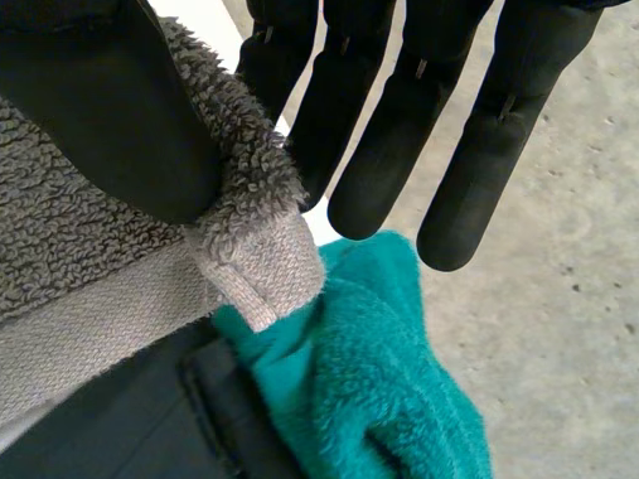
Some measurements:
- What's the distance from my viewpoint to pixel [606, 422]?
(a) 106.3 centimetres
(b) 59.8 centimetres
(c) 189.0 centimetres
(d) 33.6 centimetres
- b
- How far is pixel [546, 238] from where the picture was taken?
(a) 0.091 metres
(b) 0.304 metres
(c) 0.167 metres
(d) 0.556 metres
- d
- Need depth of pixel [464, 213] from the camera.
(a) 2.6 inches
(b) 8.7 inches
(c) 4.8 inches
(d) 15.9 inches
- c
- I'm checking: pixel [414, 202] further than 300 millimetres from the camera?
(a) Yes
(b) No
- a
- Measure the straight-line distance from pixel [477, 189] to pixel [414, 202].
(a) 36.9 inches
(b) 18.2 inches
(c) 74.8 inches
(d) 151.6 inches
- b
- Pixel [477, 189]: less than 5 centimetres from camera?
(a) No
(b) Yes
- a
